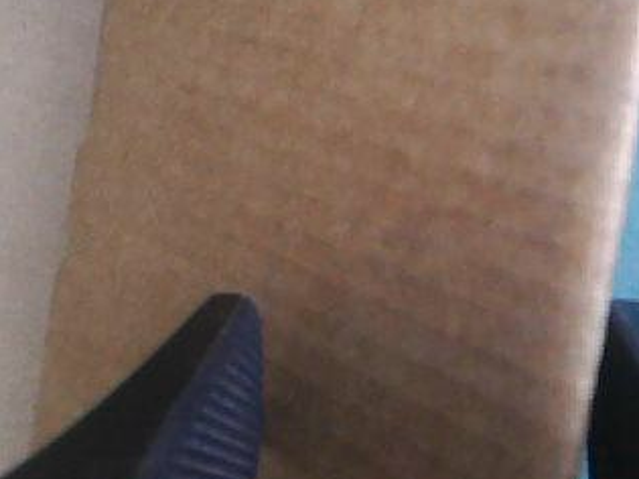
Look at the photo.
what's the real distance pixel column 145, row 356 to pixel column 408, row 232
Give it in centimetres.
That's roughly 5.9 cm.
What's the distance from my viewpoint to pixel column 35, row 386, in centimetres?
I'd estimate 21.2 cm.
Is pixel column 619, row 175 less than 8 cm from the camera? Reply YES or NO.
NO
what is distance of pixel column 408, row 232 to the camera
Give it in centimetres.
About 11.5 cm from the camera.
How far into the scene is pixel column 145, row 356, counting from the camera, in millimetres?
Its depth is about 159 mm.
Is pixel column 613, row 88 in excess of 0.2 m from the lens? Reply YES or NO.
NO
